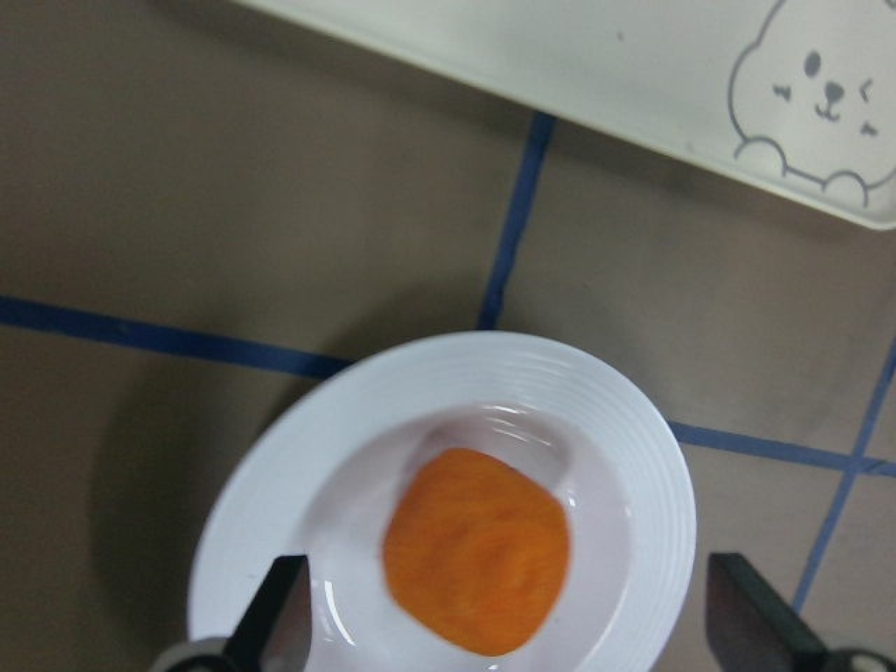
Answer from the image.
[INFO] L/R of the round white plate at pixel [534, 402] w.r.t. gripper: right
[INFO] the round white plate at pixel [534, 402] depth (cm): 26.7
